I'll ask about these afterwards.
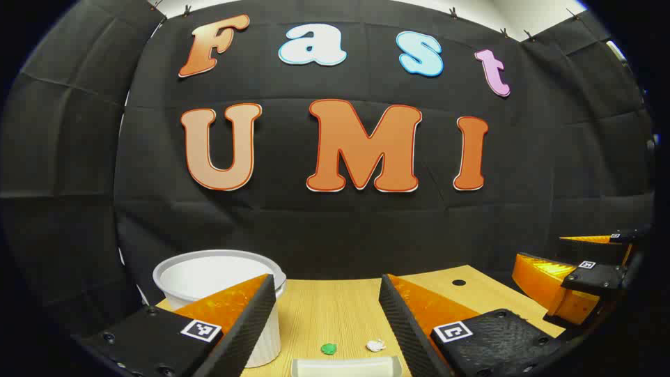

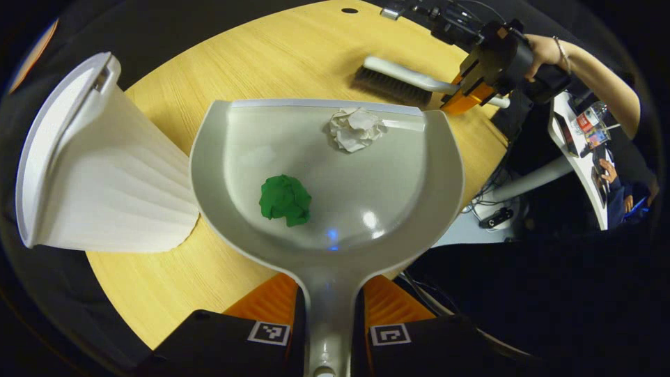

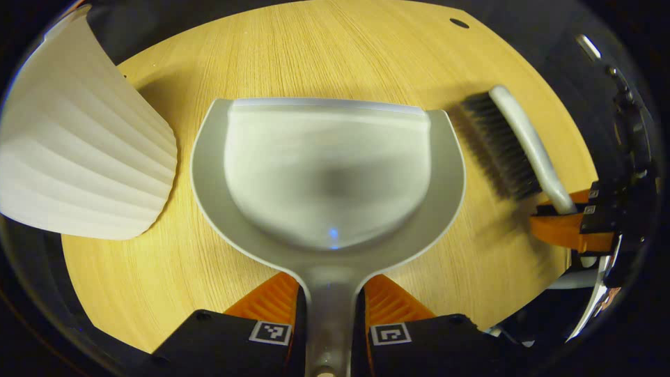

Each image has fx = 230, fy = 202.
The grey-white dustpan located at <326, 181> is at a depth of 6 inches.
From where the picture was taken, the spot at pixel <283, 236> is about 6 inches away.
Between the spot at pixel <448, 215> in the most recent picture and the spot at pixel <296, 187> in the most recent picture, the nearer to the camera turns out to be the spot at pixel <448, 215> in the most recent picture.
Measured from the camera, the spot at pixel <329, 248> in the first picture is 25 inches away.
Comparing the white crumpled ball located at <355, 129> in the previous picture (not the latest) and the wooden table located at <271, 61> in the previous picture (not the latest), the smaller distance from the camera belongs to the white crumpled ball.
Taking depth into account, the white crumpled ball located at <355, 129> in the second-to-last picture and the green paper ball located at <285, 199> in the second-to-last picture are 3 inches apart.
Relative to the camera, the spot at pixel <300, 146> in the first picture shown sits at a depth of 24 inches.
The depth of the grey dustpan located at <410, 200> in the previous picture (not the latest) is 6 inches.
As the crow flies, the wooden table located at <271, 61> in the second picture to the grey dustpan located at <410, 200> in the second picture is 14 inches.
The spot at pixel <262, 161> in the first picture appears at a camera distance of 24 inches.
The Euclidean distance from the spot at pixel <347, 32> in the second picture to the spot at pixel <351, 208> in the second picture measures 18 inches.
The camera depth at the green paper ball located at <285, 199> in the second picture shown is 6 inches.
